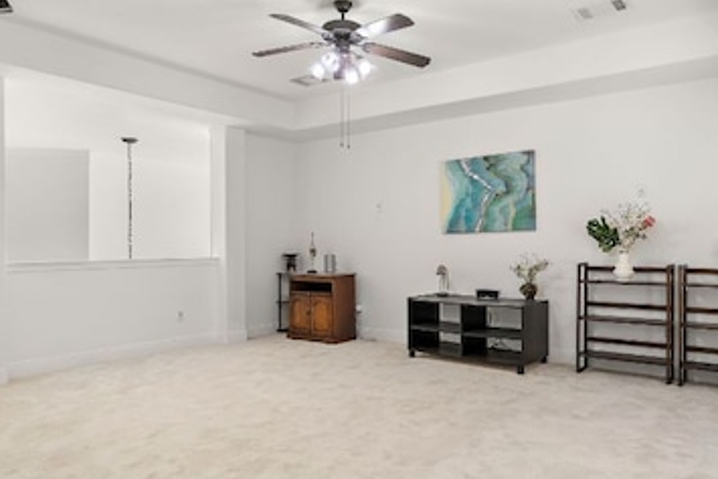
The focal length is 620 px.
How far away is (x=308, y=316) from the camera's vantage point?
7042 millimetres

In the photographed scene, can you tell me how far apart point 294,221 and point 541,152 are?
3336 mm

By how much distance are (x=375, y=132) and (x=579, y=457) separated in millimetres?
4749

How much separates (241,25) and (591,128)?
10.3 ft

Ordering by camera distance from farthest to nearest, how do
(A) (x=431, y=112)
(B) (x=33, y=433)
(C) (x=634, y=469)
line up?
(A) (x=431, y=112) → (B) (x=33, y=433) → (C) (x=634, y=469)

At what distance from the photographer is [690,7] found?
13.8 ft

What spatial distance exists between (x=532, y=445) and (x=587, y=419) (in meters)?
0.68

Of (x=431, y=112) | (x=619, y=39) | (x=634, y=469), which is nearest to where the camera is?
(x=634, y=469)

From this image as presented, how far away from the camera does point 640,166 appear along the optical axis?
17.2ft

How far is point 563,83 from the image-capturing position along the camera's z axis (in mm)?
5110

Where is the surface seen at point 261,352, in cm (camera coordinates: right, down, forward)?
(-97, 115, 626)

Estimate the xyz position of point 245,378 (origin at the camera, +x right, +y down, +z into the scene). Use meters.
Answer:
(-0.92, 1.15, 5.07)

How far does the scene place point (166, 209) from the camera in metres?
10.9

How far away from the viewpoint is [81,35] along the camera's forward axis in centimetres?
495

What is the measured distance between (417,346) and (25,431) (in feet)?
11.2

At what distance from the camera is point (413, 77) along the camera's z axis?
604 cm

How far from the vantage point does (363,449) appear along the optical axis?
3287 millimetres

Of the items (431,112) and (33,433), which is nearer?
(33,433)

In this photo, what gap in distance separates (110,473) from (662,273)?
4366 millimetres

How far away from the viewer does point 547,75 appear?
5169mm

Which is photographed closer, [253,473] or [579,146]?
[253,473]

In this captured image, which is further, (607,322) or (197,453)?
(607,322)

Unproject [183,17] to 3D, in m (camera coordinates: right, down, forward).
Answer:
(-1.26, -1.60, 4.54)
